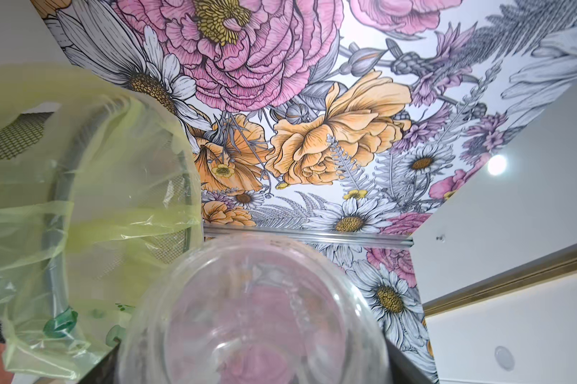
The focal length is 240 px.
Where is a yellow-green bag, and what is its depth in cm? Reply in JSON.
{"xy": [52, 232], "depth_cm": 13.4}
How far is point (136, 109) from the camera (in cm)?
20.4
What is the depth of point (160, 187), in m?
0.321
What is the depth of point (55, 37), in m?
0.423
